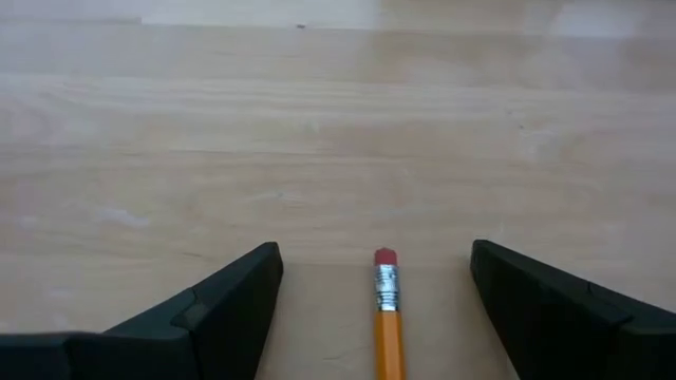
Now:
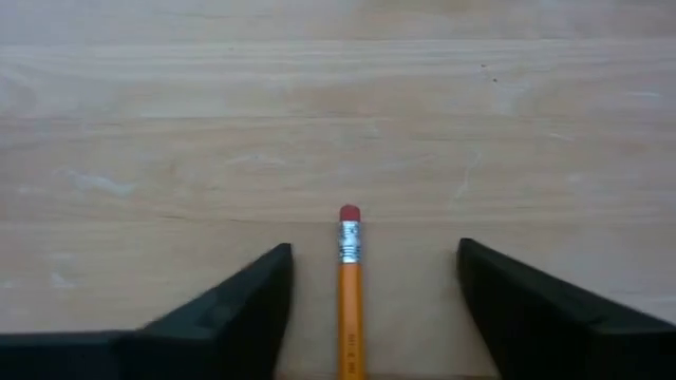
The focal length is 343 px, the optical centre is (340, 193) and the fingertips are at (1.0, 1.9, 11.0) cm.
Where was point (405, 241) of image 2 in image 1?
[440, 290]
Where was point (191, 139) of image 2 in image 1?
[213, 173]
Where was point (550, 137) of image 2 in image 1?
[581, 186]
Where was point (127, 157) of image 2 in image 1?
[145, 190]
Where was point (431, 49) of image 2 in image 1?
[455, 94]
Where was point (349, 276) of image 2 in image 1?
[389, 325]
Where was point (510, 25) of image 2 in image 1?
[530, 77]
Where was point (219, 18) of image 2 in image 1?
[243, 55]
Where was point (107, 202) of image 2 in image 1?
[121, 236]
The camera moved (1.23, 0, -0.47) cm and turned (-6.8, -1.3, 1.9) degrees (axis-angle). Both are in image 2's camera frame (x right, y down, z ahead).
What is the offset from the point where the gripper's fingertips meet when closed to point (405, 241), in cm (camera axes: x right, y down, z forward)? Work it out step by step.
Match in image 1: (440, 290)
Lens distortion: small
Without the rotation = (440, 290) rotated by (6.8, 1.3, -1.9) degrees = (448, 244)
Disparity in x = 448 - 405 = 43 px
Pixels from centre = 448 - 340 = 108 px
Depth = (focal length * move right - pixels from centre * move ahead) / disparity = (343 * 1.23 - 108 * (-0.47)) / 43 = (421.89 - (-50.76)) / 43 = 472.65 / 43 = 11.0 cm
Right of the camera = (x - centre x) * depth / focal length = (405 - 340) * 11.0 / 343 = 2.1 cm
Down from the camera = (y - centre y) * depth / focal length = (241 - 193) * 11.0 / 343 = 1.5 cm
Offset = (right, down, depth) - fingertips = (2.1, 1.5, 11.0) - (1.0, 1.9, 11.0) = (1.1, -0.4, 0.0) cm
Would the fingertips close on that exact spot? yes
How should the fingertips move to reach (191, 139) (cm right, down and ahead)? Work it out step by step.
Match in image 1: (213, 173)
Lens distortion: small
Without the rotation = (213, 173) rotated by (6.8, 1.3, -1.9) degrees = (219, 136)
Disparity in x = 219 - 191 = 28 px
Pixels from centre = 219 - 340 = -121 px
Depth = (focal length * move right - pixels from centre * move ahead) / disparity = (343 * 1.23 - (-121) * (-0.47)) / 28 = (421.89 - 56.87) / 28 = 365.02 / 28 = 13.0 cm
Right of the camera = (x - centre x) * depth / focal length = (191 - 340) * 13.0 / 343 = -5.6 cm
Down from the camera = (y - centre y) * depth / focal length = (139 - 193) * 13.0 / 343 = -2.0 cm
Offset = (right, down, depth) - fingertips = (-5.6, -2.0, 13.0) - (1.0, 1.9, 11.0) = (-6.6, -3.9, 2.0) cm
Would the fingertips close on that exact spot? no
